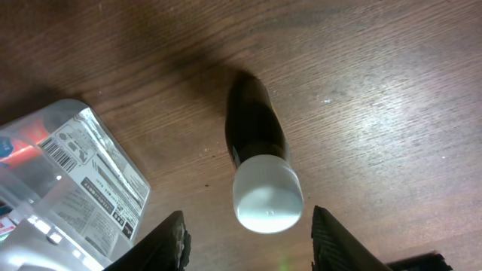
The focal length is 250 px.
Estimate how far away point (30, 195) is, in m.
0.120
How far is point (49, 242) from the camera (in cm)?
13.5
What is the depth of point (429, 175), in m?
0.235
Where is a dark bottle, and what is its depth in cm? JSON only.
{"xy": [266, 190], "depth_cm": 9.5}
